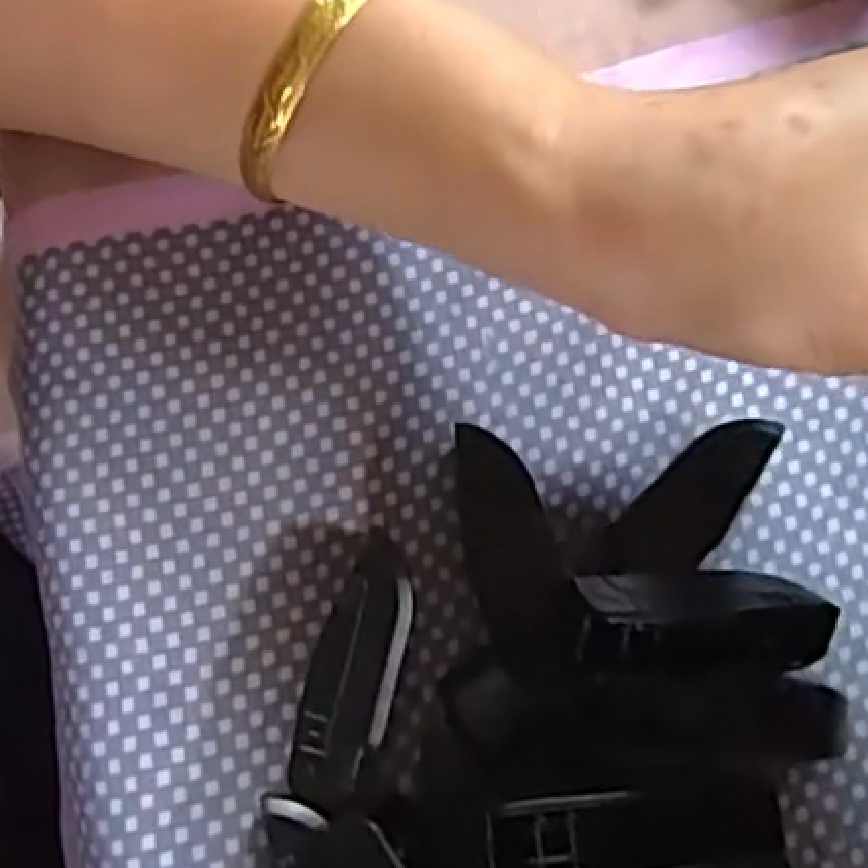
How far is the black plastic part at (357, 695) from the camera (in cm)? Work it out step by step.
Endpoints: (387, 543), (320, 813)
Real size ≈ 5.7 cm
Size in the image = √((387 − 320)² + (813 − 543)²) = 278 px
Focal length ≈ 1190 px
Distance = focal length × real size ÷ size in the image = 1190 × 5.7 ÷ 278 = 24.4 cm
